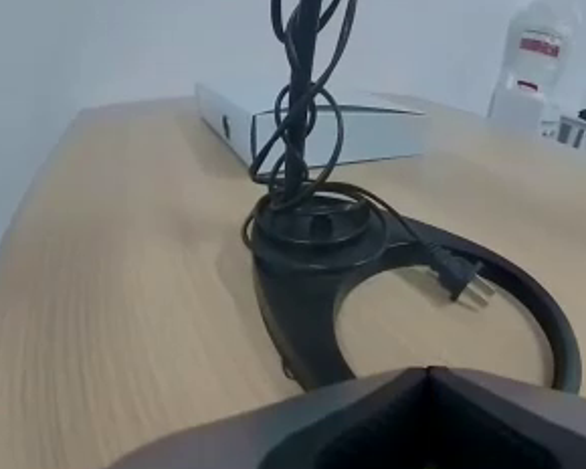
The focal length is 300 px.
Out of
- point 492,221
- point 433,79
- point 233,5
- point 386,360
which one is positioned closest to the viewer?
point 386,360

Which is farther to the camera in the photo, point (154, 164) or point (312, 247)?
point (154, 164)

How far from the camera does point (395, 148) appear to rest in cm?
36.6

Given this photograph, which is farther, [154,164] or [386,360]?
[154,164]

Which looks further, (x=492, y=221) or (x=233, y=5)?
(x=233, y=5)

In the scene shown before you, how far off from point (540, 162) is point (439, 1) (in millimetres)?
874

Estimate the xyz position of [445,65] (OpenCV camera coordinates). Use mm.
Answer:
(572, -702, 1021)

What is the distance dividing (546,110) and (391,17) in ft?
3.028

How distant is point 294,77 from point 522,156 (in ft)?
1.574

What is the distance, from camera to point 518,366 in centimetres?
11.6

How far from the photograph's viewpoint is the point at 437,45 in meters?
0.953

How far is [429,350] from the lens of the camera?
0.442 ft

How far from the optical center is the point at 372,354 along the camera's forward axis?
0.138m

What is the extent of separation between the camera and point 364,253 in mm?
171

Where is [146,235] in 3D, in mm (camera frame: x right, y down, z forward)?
(-107, 2, 233)

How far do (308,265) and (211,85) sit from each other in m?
0.393

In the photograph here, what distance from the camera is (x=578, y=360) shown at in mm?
101

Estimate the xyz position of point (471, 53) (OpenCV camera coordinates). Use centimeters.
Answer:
(72.0, -81.2, 103.5)

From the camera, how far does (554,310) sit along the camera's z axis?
0.421ft

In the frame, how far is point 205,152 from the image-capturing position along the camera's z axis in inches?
14.95

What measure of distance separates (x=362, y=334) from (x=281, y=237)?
0.069 meters

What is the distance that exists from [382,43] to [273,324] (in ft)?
3.401

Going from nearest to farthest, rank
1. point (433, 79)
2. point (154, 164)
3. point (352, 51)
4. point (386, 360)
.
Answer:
point (386, 360)
point (154, 164)
point (352, 51)
point (433, 79)
